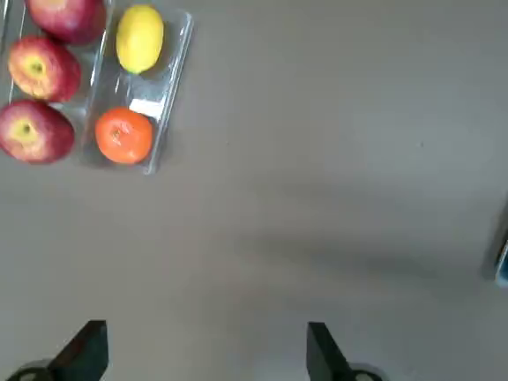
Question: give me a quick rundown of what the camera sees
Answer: A clear plastic tray holding red apples, a yellow lemon-like fruit and an orange one sits at the top left of a plain grey surface. Two black gripper fingers show at the bottom edge, and a bit of a bluish object pokes in at the right edge. The middle of the surface is empty.

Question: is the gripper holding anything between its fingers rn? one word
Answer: No

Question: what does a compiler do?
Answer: It translates source code into a lower-level form, such as machine code, that a computer can run.

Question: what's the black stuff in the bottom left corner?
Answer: a gripper finger

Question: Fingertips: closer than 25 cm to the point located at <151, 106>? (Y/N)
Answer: N

